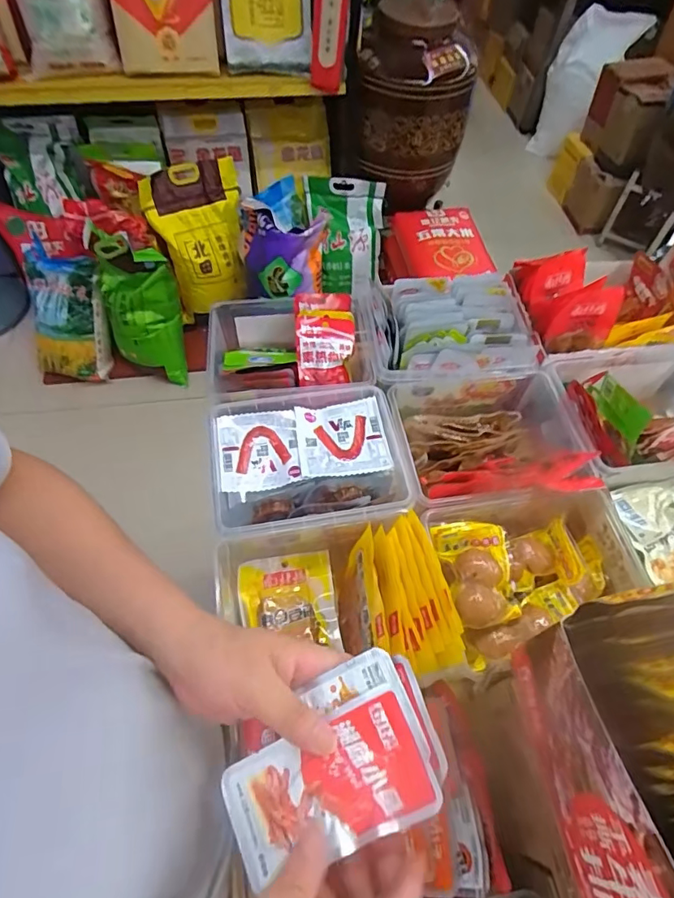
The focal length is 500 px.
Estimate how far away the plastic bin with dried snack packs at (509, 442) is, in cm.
57.6
